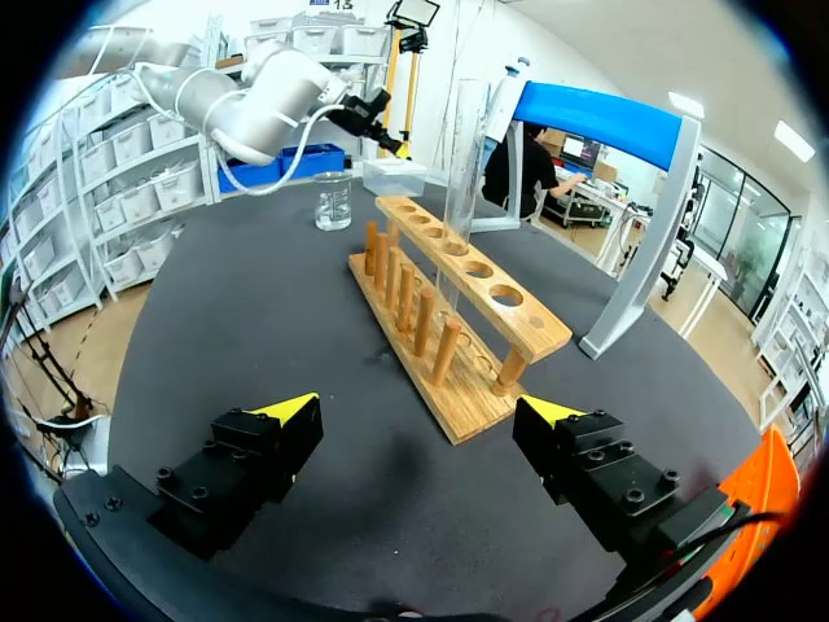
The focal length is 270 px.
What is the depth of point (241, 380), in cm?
18.4
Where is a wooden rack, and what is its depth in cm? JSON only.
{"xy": [470, 391], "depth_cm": 18.8}
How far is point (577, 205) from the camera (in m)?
2.77
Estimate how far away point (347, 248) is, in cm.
36.4
